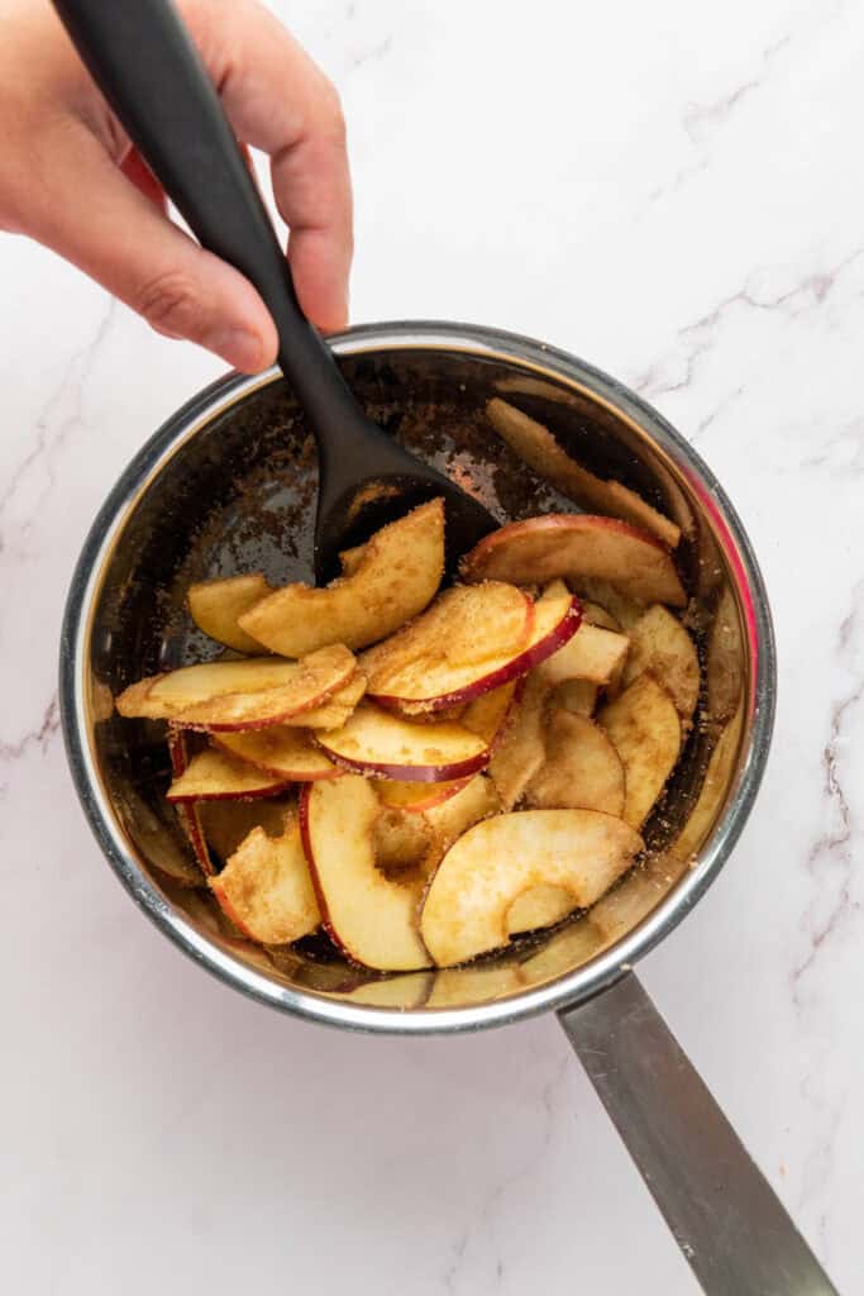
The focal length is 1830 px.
[INFO] the saucepan rim seen at (329, 1005) to point (660, 573) straight line: 14.2 cm
[INFO] the apple slice seen at (238, 690) depth (from camera): 46.9 cm
[INFO] the saucepan seen at (582, 961) depth from viewpoint: 44.5 cm
[INFO] camera range to the saucepan rim seen at (329, 1005): 44.3 cm
[INFO] point (276, 953) depth from viewpoint: 46.7 cm
[INFO] 3D dist the saucepan seen at (582, 961) to point (118, 672): 14.4 cm
